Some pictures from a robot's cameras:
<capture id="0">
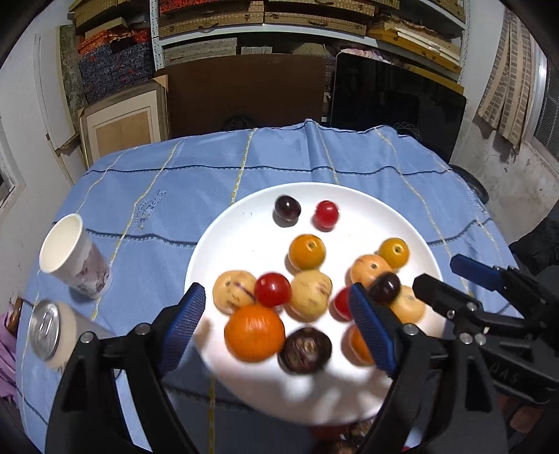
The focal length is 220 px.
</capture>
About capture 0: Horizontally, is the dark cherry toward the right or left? Right.
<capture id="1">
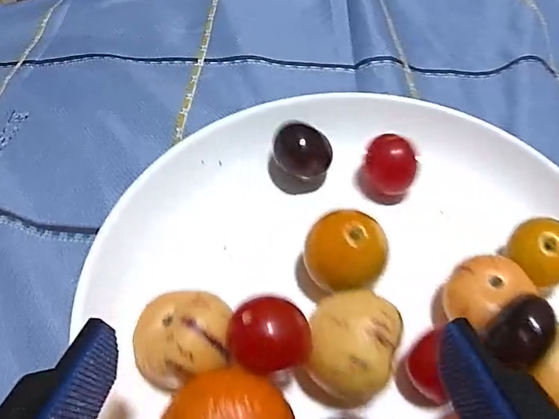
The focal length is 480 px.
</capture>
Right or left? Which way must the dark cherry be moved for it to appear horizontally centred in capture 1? Left.
